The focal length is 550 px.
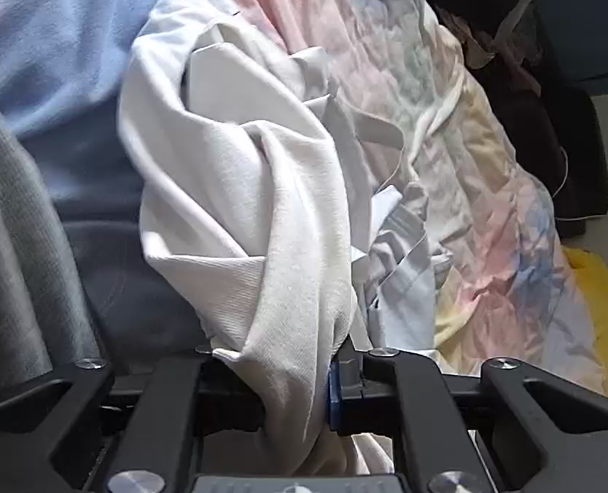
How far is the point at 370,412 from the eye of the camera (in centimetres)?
9.9

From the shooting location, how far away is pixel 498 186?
84.4 centimetres

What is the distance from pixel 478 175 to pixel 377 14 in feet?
1.085

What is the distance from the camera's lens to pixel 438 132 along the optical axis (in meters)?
0.689

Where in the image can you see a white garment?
[246,176]

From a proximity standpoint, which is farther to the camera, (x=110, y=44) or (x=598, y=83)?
(x=598, y=83)

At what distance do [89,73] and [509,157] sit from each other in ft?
2.727

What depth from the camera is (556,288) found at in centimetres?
109.8

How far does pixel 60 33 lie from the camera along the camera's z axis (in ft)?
0.776

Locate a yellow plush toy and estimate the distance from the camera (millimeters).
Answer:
(603, 293), 1213 millimeters

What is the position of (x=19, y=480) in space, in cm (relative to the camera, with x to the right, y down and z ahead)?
(-3.6, 3.1, 5.9)

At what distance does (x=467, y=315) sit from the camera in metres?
0.656

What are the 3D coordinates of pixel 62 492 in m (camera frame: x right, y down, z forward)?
(-0.030, 0.031, 0.058)

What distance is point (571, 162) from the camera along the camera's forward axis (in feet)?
5.862

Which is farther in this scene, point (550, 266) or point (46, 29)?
point (550, 266)

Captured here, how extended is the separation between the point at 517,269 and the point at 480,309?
17.8 cm

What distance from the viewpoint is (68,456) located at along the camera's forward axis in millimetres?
71

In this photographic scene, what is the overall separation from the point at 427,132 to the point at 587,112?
5.326ft
